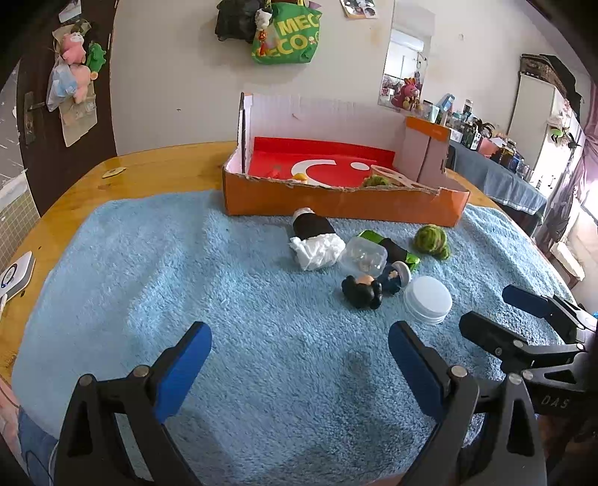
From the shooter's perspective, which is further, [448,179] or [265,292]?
[448,179]

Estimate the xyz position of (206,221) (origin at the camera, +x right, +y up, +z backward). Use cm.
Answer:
(-9.1, 3.7, -21.0)

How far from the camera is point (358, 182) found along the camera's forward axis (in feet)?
1.02

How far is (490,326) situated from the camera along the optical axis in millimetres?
98

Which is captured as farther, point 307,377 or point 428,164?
point 428,164

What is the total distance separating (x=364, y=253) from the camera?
0.18 metres

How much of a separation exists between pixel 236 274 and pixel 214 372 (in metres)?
0.07

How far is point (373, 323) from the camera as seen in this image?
14.6 centimetres

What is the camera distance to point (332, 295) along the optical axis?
0.16 metres

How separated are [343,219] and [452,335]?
0.510 feet

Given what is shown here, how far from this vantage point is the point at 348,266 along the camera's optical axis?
18.4cm

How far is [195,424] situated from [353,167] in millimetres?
392

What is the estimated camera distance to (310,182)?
288mm

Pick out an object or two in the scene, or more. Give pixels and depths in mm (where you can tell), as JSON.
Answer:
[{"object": "wall", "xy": [345, 56]}, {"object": "cluttered side table", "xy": [504, 163]}, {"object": "white-lidded jar", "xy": [427, 298], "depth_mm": 151}, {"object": "orange cardboard box", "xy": [336, 204], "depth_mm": 213}, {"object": "wooden table", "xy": [150, 169], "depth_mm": 329}, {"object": "green yarn ball", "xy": [434, 239], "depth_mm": 190}]

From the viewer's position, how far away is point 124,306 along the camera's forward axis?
0.430ft

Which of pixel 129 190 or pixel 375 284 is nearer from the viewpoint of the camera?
pixel 375 284

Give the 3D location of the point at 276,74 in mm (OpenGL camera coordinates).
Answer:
(-131, 1049, -992)

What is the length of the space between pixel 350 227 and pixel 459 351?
0.16m
